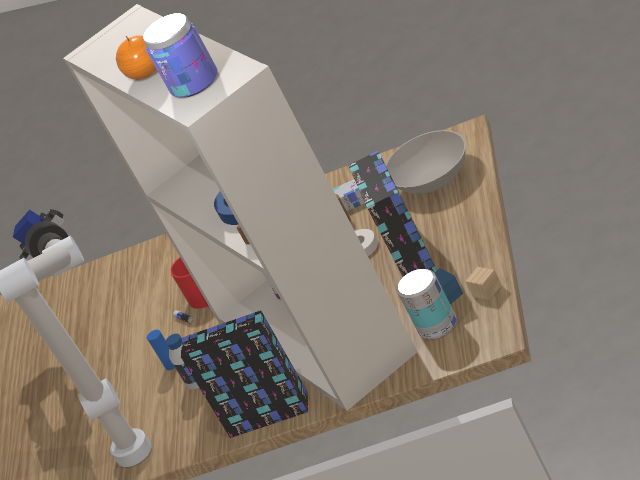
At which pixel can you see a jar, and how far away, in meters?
(179, 55), 3.316 meters

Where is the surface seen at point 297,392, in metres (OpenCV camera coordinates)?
(-0.040, 0.269, 3.666)

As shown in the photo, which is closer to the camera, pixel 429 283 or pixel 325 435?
pixel 429 283

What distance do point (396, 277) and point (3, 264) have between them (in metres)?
2.554

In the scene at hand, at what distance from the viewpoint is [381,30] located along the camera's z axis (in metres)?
6.343

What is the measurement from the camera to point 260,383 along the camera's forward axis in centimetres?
364.8

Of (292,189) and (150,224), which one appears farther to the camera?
(150,224)

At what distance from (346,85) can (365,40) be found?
0.738 ft

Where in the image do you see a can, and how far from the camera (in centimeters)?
(426, 304), 364.9 centimeters

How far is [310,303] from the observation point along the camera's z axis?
139.05 inches

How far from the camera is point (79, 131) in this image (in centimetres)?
664.0

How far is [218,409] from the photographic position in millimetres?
3683

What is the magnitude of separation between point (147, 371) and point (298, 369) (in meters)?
0.366

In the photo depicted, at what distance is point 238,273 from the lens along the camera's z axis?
3983mm

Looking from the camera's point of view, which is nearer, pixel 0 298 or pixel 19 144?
pixel 0 298

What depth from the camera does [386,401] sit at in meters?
3.637

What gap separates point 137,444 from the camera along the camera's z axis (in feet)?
12.344

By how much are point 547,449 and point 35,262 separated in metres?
1.501

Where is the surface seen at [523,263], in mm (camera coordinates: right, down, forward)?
(506, 58, 5170)
